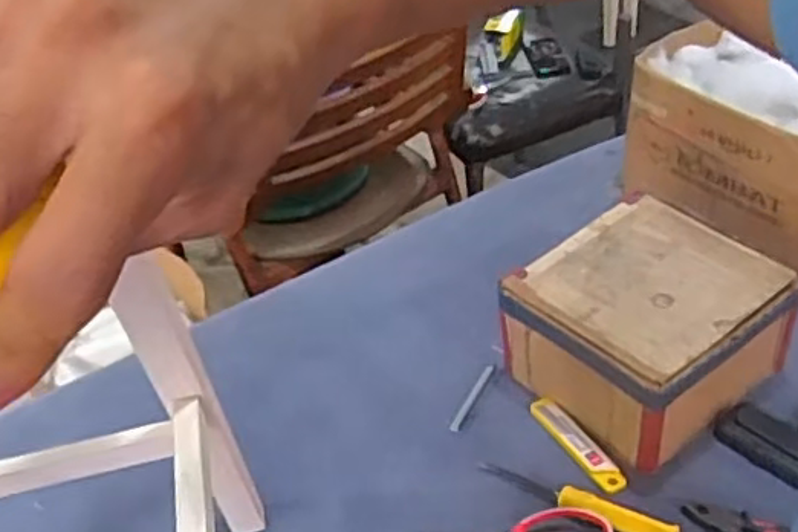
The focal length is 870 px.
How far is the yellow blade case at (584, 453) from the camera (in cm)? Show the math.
Edges: (534, 400), (622, 491)
Physical size ≈ 12.8 cm
Apparent size = √((622 - 534)² + (491 - 400)²) = 127 px
Distance from the camera = focal length × physical size / apparent size = 870 × 12.8 / 127 = 87.7 cm
